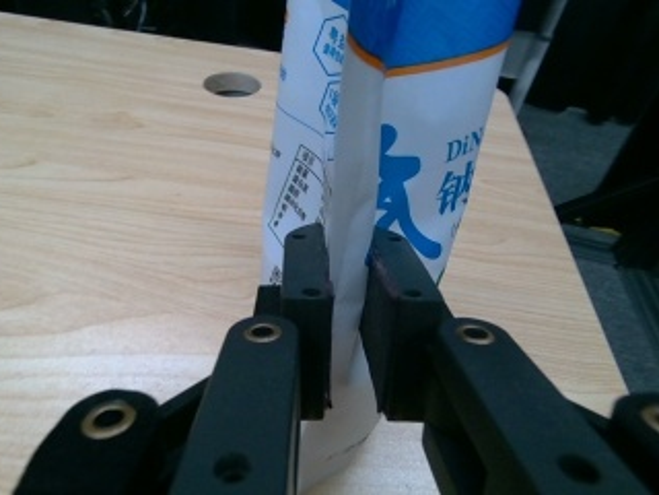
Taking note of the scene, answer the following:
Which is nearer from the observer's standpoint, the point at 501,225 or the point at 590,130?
the point at 501,225

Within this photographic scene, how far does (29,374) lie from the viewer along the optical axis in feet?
0.58

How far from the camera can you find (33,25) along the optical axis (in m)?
0.43

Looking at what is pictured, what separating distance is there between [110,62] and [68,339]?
0.976 feet

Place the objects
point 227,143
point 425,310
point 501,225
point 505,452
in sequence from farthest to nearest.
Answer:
point 227,143 → point 501,225 → point 425,310 → point 505,452

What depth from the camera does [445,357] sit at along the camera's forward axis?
7.0 centimetres

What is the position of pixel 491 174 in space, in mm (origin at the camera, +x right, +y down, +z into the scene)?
(116, -53, 329)

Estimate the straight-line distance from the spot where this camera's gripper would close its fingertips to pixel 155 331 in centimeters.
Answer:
12.4

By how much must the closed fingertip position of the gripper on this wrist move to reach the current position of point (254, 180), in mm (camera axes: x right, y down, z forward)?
(-52, -50, 177)

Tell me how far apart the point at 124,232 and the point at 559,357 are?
0.762 ft

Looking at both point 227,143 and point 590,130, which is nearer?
point 227,143

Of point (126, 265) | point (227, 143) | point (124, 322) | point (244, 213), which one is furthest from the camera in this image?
point (227, 143)

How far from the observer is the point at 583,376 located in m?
0.21

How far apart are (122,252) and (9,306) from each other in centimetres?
5.6

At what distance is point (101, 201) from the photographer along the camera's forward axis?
25.8cm

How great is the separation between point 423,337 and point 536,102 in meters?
1.91

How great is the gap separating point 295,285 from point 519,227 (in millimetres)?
244

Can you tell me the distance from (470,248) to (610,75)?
5.990 feet

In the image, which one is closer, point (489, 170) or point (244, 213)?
point (244, 213)

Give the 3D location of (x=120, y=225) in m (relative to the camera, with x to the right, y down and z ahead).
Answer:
(-0.117, -0.012, 0.245)

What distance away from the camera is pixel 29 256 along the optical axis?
221 mm

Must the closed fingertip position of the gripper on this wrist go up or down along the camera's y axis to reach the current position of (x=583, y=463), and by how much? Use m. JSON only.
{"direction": "down", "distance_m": 0.017}

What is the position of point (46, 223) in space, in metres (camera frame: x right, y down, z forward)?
(-0.157, -0.013, 0.239)

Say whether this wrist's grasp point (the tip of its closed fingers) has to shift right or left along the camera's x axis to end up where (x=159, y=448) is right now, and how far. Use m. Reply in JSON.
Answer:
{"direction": "left", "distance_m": 0.025}

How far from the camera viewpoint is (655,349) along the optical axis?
1076 mm

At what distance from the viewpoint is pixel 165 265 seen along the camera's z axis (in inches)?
9.00

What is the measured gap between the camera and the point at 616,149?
171.4cm
